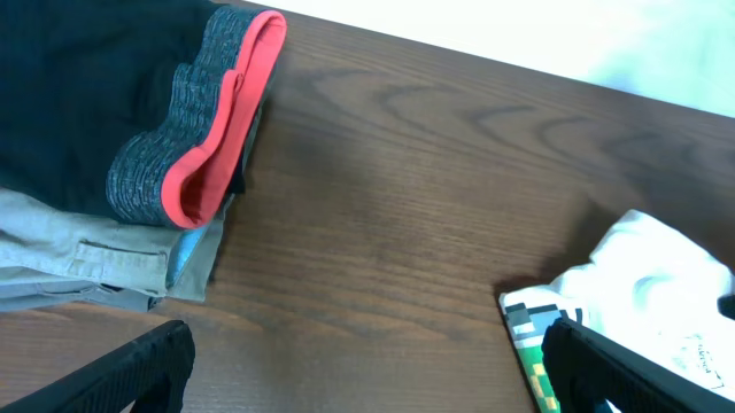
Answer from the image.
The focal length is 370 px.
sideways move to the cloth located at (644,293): Right 0.255m.
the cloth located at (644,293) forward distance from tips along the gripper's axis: 0.203m.
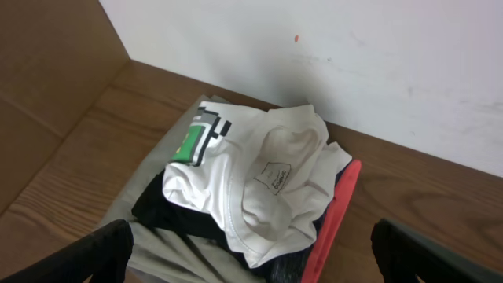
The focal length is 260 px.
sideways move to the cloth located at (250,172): Left 0.004m.
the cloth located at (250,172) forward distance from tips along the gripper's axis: 0.216m.
